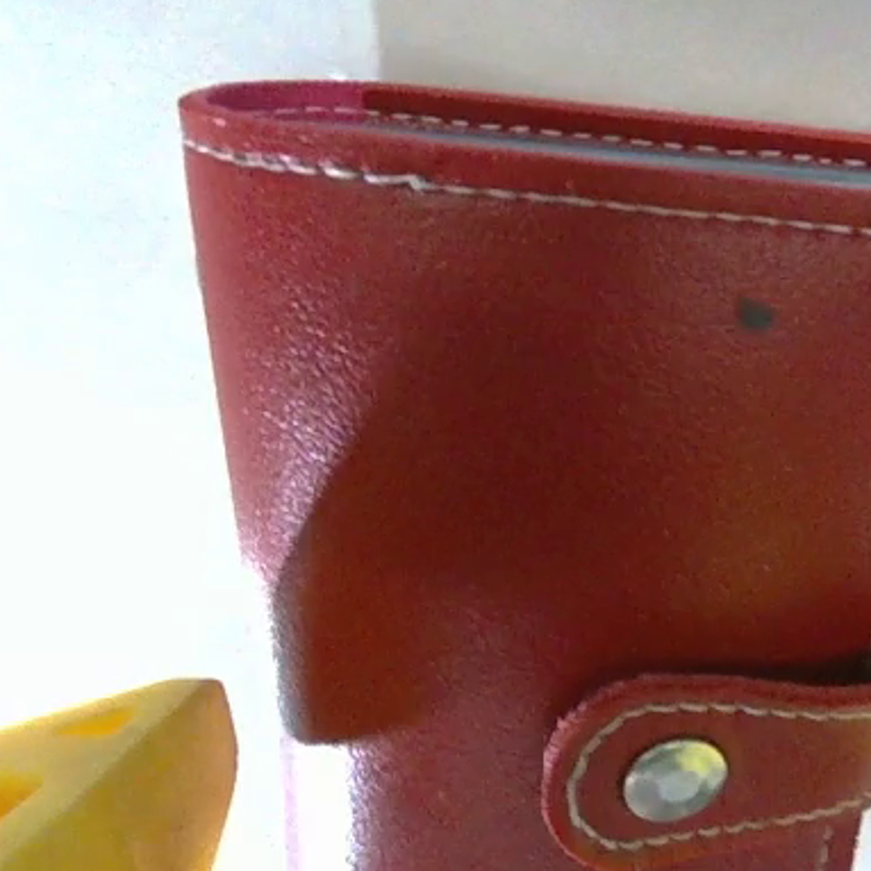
<question>What distance is the silver stud at (674, 781) from the camera at? Use a full sentence.</question>
<answer>The z-distance from the camera to the silver stud at (674, 781) is 3.2 inches.</answer>
<question>Tell me how to nudge the arm so it's aiming right at the red cover at (603, 435). Use a full sentence.</question>
<answer>For a straight-on approach to the red cover at (603, 435), shift the end effector 0.1 inches to the right and 1.5 inches up.</answer>
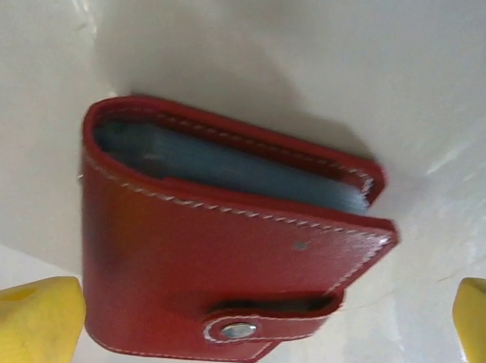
<question>What distance is the card holder at (229, 235) from the camera at? Use a full sentence.</question>
<answer>The z-distance from the camera to the card holder at (229, 235) is 3.3 inches.</answer>
<question>Tell me how to nudge the arm so it's aiming right at the card holder at (229, 235). Use a full sentence.</question>
<answer>For a straight-on approach to the card holder at (229, 235), shift the end effector 0.4 inches to the left and 0.8 inches up.</answer>
